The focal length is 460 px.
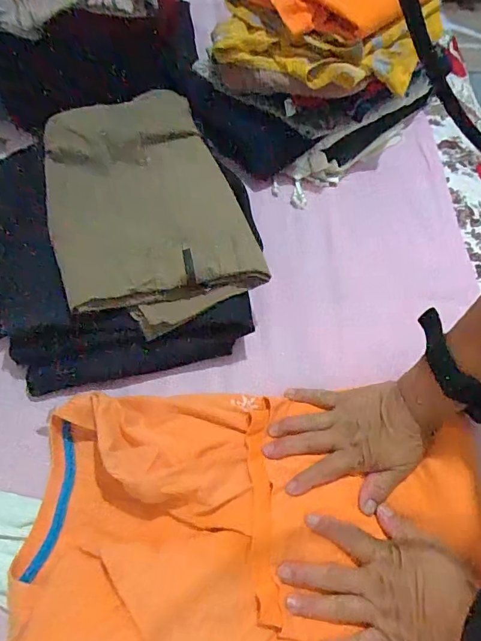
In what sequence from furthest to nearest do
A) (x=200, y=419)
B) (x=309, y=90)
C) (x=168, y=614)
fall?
(x=309, y=90) → (x=200, y=419) → (x=168, y=614)

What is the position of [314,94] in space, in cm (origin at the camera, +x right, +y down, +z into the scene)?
(8.9, -27.3, 54.9)

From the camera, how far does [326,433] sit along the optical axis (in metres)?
0.45

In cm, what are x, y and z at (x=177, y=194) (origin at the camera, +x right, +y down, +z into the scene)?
(-7.1, -14.2, 51.5)

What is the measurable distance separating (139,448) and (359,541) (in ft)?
0.69

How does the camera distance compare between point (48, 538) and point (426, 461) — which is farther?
point (426, 461)

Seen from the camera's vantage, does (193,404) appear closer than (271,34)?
Yes

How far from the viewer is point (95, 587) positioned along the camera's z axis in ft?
1.17

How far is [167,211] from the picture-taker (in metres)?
0.50

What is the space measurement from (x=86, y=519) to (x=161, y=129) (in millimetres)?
430

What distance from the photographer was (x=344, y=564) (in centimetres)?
39.5

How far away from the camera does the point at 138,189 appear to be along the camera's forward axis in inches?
19.79

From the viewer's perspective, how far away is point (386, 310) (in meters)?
0.55

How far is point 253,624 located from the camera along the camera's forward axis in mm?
363

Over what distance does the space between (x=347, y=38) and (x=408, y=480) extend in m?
0.48

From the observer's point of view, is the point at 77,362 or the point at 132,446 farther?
the point at 77,362

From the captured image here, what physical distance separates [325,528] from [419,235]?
388 mm

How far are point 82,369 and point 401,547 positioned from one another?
0.34 metres

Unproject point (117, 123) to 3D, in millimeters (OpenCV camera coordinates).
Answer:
(-141, -226, 523)

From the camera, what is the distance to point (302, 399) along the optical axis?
1.575ft

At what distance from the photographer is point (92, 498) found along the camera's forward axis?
1.340 ft

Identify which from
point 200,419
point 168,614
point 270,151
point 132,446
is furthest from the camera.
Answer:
point 270,151

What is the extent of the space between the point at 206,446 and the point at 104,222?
252 millimetres
